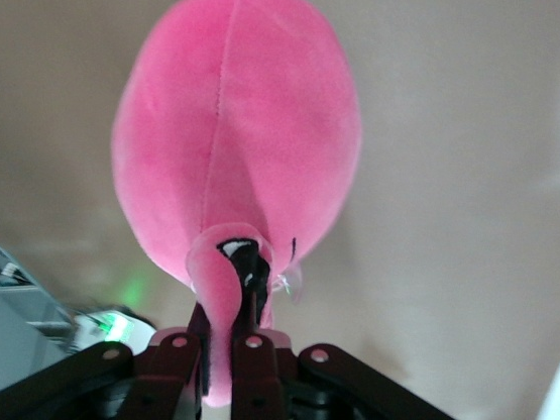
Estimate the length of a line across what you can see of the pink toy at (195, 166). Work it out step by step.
Actual size ≈ 12.3 cm
Endpoints: (116, 120), (320, 239)
Size in the image = √((320 − 116)² + (239 − 120)²) = 236 px
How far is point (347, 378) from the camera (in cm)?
10.2
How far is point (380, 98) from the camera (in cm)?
51.8
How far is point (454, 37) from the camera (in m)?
0.455
